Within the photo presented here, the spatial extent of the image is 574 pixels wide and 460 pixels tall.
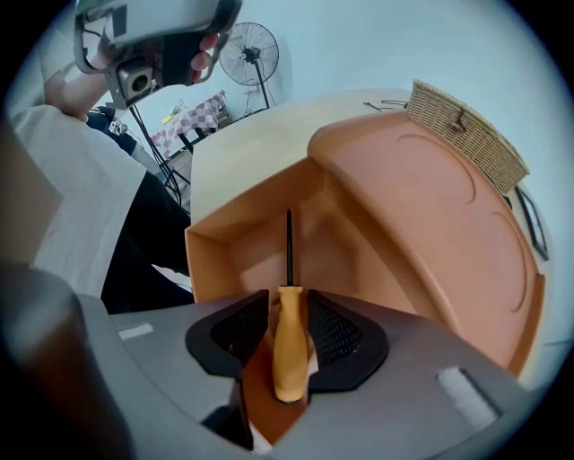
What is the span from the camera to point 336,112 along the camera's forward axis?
0.248m

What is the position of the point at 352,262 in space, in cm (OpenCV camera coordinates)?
(5.7, 3.2, 11.1)

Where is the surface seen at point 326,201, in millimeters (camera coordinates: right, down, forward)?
(41, -26, 138)

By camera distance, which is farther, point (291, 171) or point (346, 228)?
point (346, 228)

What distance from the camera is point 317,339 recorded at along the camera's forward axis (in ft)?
0.265

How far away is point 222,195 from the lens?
18.7 cm

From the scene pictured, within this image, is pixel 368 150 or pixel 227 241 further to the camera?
pixel 227 241

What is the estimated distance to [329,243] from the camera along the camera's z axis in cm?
12.3

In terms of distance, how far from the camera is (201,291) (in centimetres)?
7.8

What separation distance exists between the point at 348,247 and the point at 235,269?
111 millimetres

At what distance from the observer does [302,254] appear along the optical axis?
0.406 ft

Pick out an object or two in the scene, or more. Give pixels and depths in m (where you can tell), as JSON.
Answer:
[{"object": "screwdriver", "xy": [289, 360]}, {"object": "tray", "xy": [243, 234], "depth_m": 0.138}]

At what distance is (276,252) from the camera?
0.421ft

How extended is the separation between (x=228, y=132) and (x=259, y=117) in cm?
9.3

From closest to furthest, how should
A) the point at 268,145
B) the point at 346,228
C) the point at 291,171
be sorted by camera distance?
1. the point at 291,171
2. the point at 346,228
3. the point at 268,145

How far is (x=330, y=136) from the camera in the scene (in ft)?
0.284

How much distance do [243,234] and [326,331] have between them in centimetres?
11.3
